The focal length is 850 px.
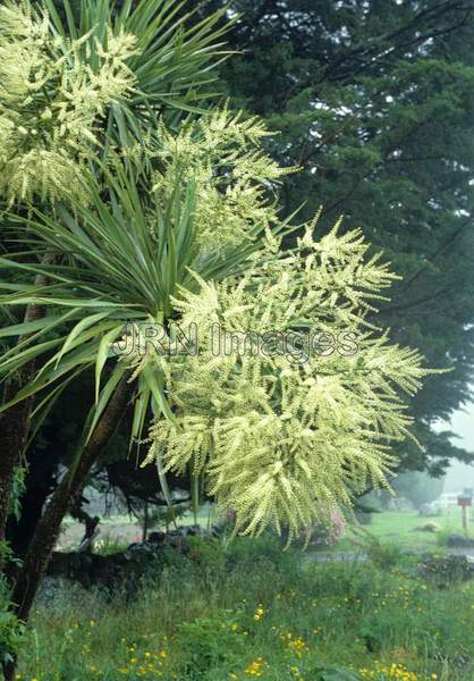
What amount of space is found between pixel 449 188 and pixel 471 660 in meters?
6.73

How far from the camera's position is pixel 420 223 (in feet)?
38.0

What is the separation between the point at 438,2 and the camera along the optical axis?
9.95 m

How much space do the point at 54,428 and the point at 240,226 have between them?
5.06 m

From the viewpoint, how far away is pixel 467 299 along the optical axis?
11523 millimetres

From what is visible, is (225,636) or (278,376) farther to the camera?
(225,636)

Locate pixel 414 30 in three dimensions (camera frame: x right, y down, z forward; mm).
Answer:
(2150, -3758, 10359)

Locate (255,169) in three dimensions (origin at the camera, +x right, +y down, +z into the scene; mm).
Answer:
(109, -998, 5000)

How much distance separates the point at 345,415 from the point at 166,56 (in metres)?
3.57

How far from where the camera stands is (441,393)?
46.2ft

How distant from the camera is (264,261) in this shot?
468 cm

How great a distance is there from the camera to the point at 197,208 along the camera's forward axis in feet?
15.7

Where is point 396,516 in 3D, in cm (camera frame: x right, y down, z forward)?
(844, 934, 4528)

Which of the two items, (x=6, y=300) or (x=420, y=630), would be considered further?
(x=420, y=630)

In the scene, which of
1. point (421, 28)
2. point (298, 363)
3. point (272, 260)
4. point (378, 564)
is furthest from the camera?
point (378, 564)

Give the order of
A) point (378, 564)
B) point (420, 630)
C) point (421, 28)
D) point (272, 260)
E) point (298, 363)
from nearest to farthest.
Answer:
point (298, 363), point (272, 260), point (420, 630), point (421, 28), point (378, 564)

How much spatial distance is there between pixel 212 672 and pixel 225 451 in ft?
8.86

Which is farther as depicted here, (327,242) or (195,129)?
(195,129)

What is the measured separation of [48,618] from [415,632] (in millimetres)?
3499

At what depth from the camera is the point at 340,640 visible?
803 centimetres

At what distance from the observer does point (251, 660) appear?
6.98 m

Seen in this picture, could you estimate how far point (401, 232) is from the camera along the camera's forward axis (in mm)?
11266

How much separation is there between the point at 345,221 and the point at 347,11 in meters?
2.51
